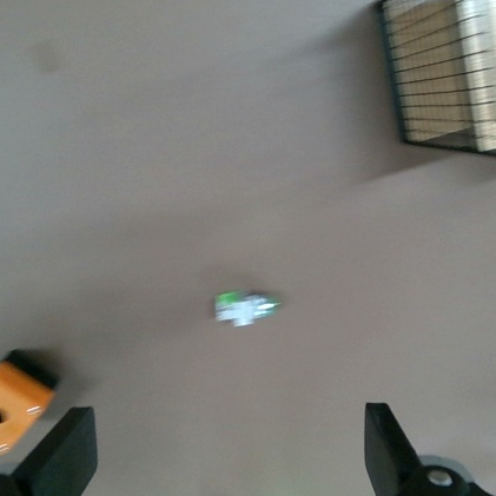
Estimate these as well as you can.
The z-distance from the camera to the orange box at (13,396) is 20in.
Relative to the jaws, the side-to-side position of the orange box is 10in left.
